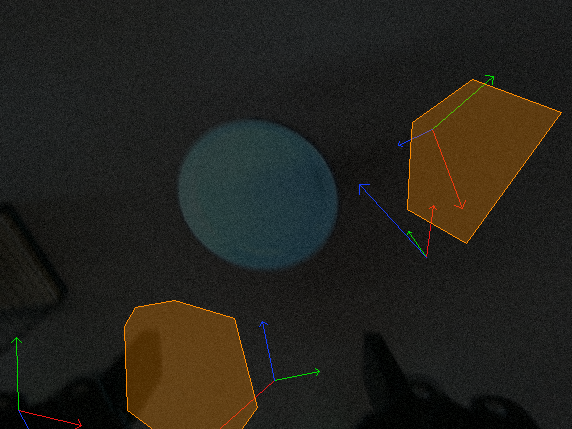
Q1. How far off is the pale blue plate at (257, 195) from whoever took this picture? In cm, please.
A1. 41.5 cm

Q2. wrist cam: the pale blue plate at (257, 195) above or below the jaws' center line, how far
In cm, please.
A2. up: 5.5 cm

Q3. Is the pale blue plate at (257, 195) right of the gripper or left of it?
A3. left

